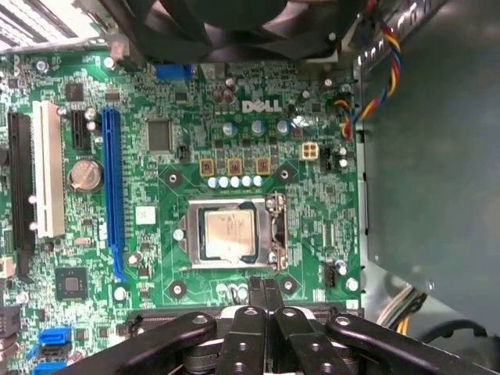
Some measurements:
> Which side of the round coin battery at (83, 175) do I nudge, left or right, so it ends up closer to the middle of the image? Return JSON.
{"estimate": "left"}
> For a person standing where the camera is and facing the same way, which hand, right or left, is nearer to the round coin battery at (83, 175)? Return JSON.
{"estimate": "left"}
